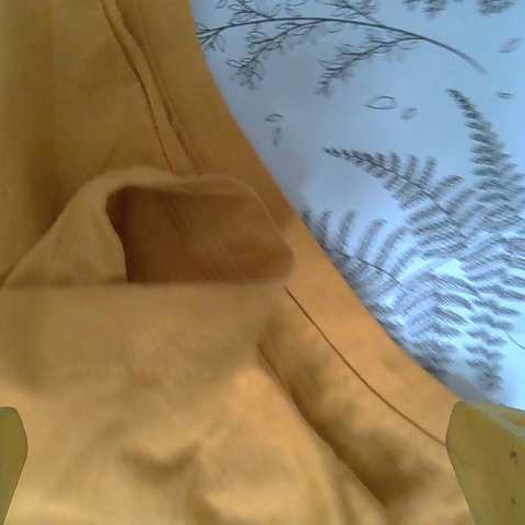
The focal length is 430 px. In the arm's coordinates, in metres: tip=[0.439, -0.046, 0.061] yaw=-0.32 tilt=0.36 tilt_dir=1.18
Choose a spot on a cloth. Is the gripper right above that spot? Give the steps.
Cloth: pixel (196, 372)
Going straight down, the gripper lands at: (232, 379)
Offset right in the picture ≈ -0.011 m
Offset up in the picture ≈ 0.004 m
Picture right, in the arm's axes = (cos(yaw), sin(yaw)) = (cos(-0.32), sin(-0.32)) = (0.949, -0.315)
Picture up, in the arm's axes = (-sin(yaw), cos(yaw)) = (0.315, 0.949)
Move = offset right * picture right + offset up * picture up = -0.011 * (0.949, -0.315) + 0.004 * (0.315, 0.949) = (-0.009, 0.007) m
Goal = tip + move = (0.439, -0.046) + (-0.009, 0.007) = (0.430, -0.039) m
Distance to move = sqrt((-0.009)^2 + 0.007^2) = 0.011 m
Lined up (within 0.02 m)? 0.011 < 0.02, so yes
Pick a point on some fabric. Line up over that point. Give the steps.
Fabric: pixel (439, 201)
Going straight down, the gripper lands at: (232, 379)
Offset right in the picture ≈ 0.066 m
Offset up in the picture ≈ 0.050 m
Picture right, in the arm's axes = (cos(yaw), sin(yaw)) = (cos(-0.32), sin(-0.32)) = (0.949, -0.315)
Picture up, in the arm's axes = (-sin(yaw), cos(yaw)) = (0.315, 0.949)
Move = offset right * picture right + offset up * picture up = 0.066 * (0.949, -0.315) + 0.050 * (0.315, 0.949) = (0.078, 0.027) m
Goal = tip + move = (0.439, -0.046) + (0.078, 0.027) = (0.517, -0.019) m
Distance to move = sqrt(0.078^2 + 0.027^2) = 0.083 m
Already lined up (within 0.02 m)? 0.083 >= 0.02, so no
